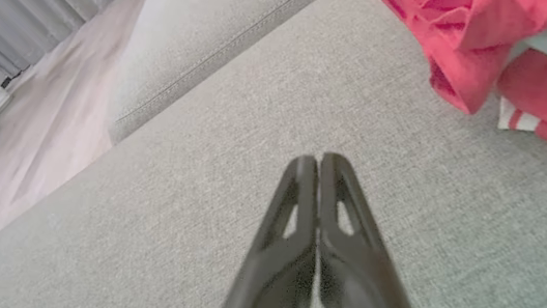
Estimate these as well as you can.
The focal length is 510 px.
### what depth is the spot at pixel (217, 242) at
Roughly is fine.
The camera is 10 inches from the spot at pixel (217, 242).

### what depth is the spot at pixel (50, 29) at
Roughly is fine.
The camera is 148 inches from the spot at pixel (50, 29).

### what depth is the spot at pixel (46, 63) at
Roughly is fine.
The camera is 137 inches from the spot at pixel (46, 63).

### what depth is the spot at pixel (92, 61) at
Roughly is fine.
The camera is 104 inches from the spot at pixel (92, 61).

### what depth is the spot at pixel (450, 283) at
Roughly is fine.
The camera is 6 inches from the spot at pixel (450, 283).

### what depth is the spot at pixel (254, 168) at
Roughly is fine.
The camera is 10 inches from the spot at pixel (254, 168).

